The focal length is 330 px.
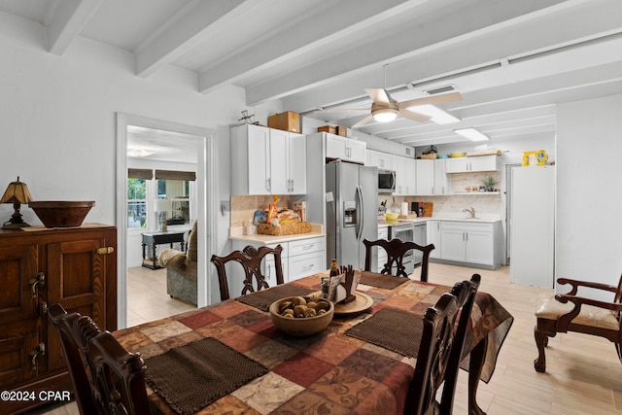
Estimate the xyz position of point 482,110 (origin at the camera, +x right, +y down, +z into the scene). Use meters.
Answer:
(2.31, -1.31, 4.38)

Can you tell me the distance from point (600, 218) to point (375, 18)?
367cm

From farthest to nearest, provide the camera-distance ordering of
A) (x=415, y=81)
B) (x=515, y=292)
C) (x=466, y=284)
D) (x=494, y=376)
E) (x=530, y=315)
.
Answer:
1. (x=515, y=292)
2. (x=530, y=315)
3. (x=415, y=81)
4. (x=494, y=376)
5. (x=466, y=284)

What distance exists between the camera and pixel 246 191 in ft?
11.9

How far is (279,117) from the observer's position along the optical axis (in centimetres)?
412

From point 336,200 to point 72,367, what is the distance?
11.3 feet

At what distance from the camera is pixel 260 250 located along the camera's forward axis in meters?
2.36

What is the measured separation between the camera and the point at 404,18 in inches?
91.0

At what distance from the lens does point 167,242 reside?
6410 mm

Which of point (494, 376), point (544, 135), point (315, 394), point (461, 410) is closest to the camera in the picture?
point (315, 394)

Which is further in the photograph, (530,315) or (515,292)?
(515,292)

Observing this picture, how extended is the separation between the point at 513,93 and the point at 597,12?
1569 millimetres

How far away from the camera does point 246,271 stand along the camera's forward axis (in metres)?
2.22

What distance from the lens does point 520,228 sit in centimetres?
502

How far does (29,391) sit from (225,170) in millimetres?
2422

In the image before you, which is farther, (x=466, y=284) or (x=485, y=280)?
(x=485, y=280)

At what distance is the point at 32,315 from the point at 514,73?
162 inches

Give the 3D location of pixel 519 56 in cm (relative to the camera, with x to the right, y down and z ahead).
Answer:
(160, -116, 250)

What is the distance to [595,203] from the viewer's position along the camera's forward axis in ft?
12.4

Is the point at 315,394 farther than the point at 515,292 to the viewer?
No

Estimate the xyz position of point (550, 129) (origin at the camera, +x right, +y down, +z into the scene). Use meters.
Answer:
(4.07, -1.32, 5.53)

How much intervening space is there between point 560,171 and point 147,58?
4.66 m

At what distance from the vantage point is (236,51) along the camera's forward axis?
2.87 metres
